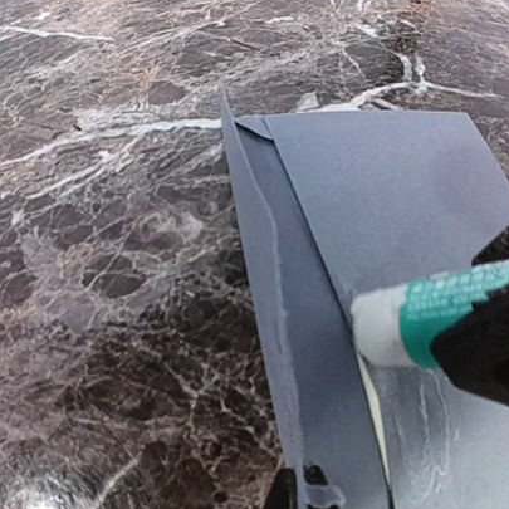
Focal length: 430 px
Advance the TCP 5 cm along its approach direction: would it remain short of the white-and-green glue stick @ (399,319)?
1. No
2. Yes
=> 1
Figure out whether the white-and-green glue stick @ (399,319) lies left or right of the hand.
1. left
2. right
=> 2
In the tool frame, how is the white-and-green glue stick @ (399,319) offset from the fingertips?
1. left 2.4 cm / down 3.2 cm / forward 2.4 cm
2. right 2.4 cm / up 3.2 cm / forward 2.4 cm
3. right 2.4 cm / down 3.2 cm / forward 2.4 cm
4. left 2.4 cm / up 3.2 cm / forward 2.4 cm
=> 2
